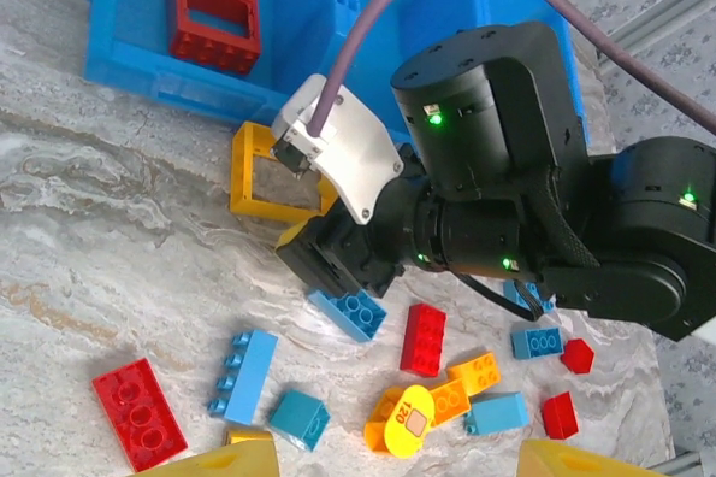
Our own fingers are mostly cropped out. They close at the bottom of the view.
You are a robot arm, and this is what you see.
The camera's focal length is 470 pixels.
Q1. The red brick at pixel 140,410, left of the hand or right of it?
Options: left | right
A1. left

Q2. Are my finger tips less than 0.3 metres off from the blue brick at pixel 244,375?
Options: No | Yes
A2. Yes

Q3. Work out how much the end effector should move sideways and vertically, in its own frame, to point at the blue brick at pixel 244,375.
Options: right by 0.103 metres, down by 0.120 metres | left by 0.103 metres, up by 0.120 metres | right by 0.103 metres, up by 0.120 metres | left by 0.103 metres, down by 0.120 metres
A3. left by 0.103 metres, down by 0.120 metres

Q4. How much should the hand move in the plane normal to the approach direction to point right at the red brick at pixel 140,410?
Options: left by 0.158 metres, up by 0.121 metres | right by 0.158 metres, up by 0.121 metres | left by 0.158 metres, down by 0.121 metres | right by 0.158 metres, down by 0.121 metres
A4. left by 0.158 metres, down by 0.121 metres

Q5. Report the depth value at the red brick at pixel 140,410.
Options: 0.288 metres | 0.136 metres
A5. 0.288 metres

